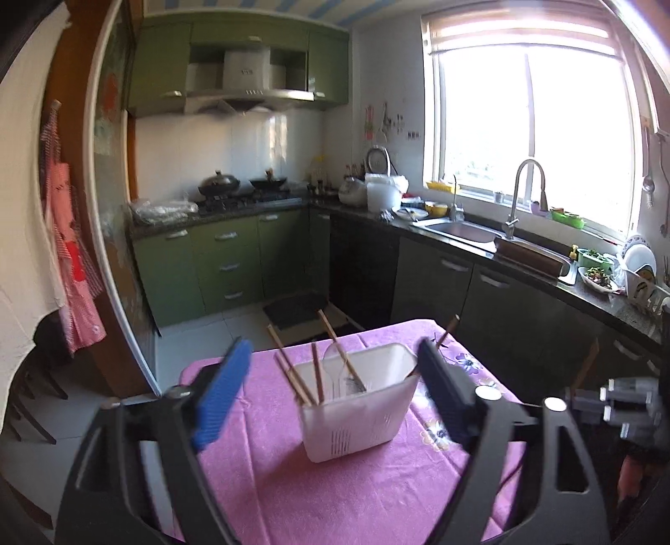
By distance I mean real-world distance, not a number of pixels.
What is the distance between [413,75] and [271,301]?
204.0 cm

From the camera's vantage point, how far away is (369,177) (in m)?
1.40

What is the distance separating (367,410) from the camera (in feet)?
0.82

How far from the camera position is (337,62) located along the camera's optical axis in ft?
5.31

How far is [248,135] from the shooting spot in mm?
1867

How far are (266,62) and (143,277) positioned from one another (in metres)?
1.79

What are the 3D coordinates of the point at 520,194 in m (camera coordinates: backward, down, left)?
(-1.121, -0.453, -1.064)

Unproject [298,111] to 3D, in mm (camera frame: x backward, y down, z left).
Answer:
(-2024, -1504, 309)

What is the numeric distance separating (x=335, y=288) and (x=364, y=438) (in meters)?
1.53

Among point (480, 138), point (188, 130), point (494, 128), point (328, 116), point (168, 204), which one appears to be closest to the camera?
point (494, 128)

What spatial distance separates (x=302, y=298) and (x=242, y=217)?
81.7cm

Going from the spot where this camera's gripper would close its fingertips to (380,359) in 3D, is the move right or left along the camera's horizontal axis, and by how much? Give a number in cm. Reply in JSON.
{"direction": "right", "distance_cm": 5.9}

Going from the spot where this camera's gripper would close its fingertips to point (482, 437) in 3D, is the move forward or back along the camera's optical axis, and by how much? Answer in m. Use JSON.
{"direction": "back", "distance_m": 0.077}

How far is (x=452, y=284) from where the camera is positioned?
38.24 inches

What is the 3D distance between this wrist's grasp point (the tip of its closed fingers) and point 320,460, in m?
0.27

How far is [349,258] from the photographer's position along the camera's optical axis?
5.139ft

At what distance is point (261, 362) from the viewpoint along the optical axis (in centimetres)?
47.9

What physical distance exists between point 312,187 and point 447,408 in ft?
7.05

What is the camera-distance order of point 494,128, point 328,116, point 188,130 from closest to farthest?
1. point 494,128
2. point 188,130
3. point 328,116

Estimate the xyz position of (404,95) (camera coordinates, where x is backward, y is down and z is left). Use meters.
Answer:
(-1.472, -1.289, -0.518)

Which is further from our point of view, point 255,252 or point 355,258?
point 255,252

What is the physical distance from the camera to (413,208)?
1416 mm

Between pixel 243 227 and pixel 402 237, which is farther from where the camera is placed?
pixel 243 227

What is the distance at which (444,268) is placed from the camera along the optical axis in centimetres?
98.9

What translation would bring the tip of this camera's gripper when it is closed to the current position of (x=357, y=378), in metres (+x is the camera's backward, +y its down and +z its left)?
(-0.144, 0.082, -0.029)

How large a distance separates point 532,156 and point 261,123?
2.04 metres
